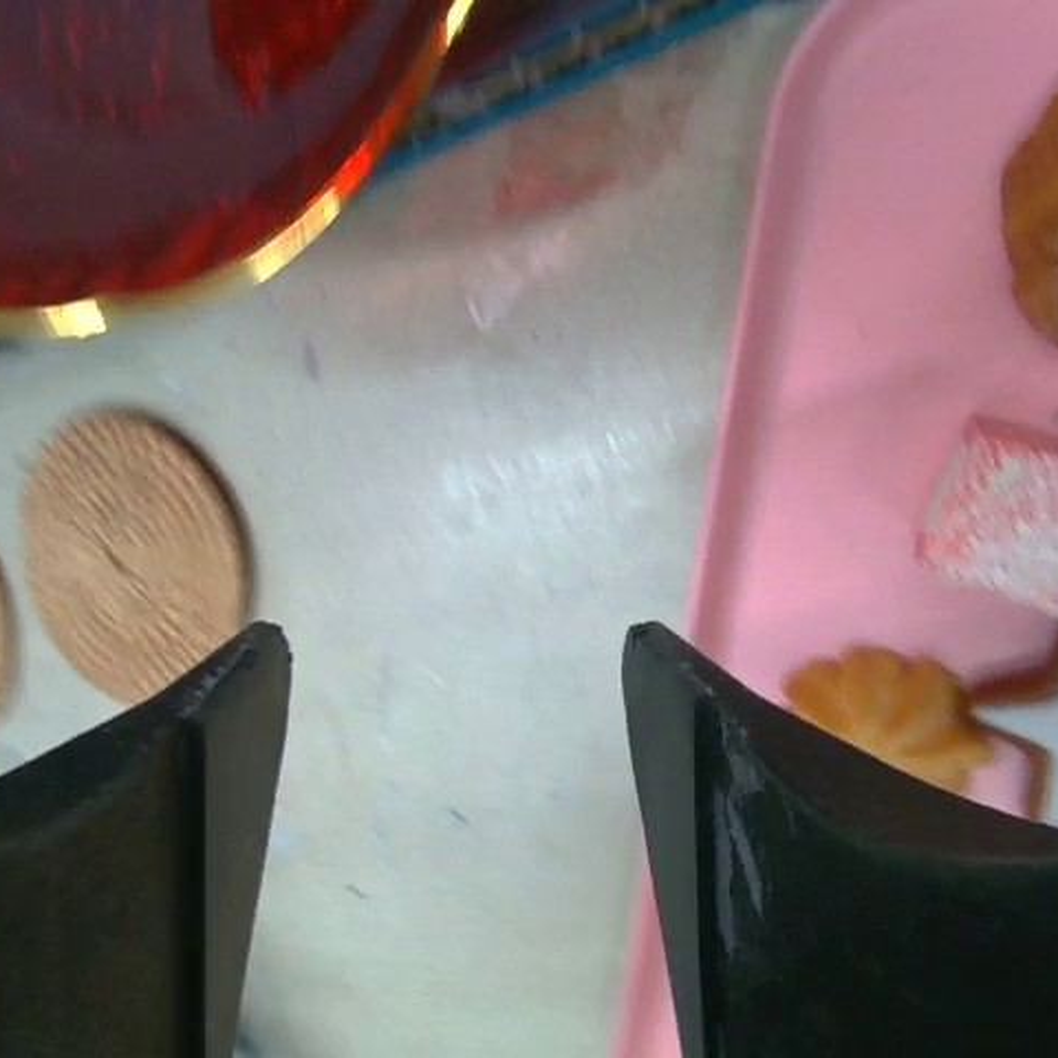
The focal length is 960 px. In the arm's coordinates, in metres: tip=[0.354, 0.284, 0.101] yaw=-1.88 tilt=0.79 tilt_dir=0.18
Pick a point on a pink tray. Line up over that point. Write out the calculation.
Pink tray: at (884, 342)
Spot straight below the gripper: (628, 528)
Error right in the picture: about 0.055 m
Error up in the picture: about 0.045 m
Picture right, in the arm's axes = (cos(yaw), sin(yaw)) = (cos(-1.88), sin(-1.88)) = (-0.304, -0.953)
Picture up, in the arm's axes = (-sin(yaw), cos(yaw)) = (0.953, -0.304)
Move = error right * picture right + error up * picture up = 0.055 * (-0.304, -0.953) + 0.045 * (0.953, -0.304) = (0.026, -0.066) m
New position = tip + move = (0.354, 0.284) + (0.026, -0.066) = (0.380, 0.218) m
Length of the move = sqrt(0.026^2 + (-0.066)^2) = 0.071 m
Already lined up (within 0.02 m)? 0.071 >= 0.02, so no
